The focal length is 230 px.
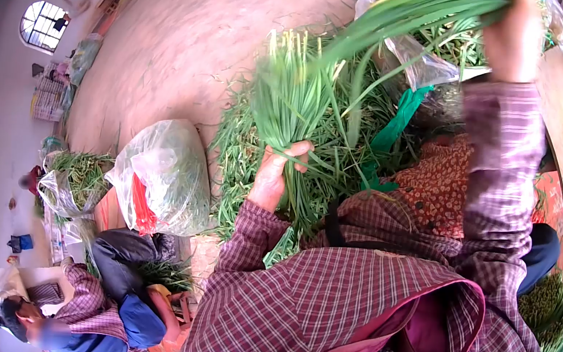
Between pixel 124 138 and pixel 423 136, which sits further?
pixel 124 138

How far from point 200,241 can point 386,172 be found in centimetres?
86.8

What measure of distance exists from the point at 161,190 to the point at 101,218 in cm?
78.3

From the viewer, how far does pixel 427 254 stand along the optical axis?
319mm

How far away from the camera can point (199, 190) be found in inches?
34.01

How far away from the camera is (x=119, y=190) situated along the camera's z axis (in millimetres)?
794

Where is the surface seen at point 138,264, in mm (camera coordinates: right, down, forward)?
(-749, 461, 932)

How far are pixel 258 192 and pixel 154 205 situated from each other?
0.515m

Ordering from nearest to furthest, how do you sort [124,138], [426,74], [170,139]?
[426,74], [170,139], [124,138]

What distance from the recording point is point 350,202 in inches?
16.79

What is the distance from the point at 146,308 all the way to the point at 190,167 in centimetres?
62.6

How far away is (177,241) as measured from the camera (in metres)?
1.066

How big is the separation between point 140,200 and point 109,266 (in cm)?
34.0

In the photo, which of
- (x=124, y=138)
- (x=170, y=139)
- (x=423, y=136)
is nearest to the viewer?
(x=423, y=136)

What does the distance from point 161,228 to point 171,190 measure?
0.645 feet

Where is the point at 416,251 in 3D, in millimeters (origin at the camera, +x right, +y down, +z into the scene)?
(239, 134, 329)

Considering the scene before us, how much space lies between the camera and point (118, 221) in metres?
0.935

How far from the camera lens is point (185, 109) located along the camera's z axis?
1.191m

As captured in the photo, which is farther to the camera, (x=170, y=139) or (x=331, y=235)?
(x=170, y=139)

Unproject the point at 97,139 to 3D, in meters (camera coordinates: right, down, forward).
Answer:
(-1.999, -0.402, 1.804)

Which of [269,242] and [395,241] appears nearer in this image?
[395,241]

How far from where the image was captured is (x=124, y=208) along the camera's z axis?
0.773 meters

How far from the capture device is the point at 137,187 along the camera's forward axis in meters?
0.758
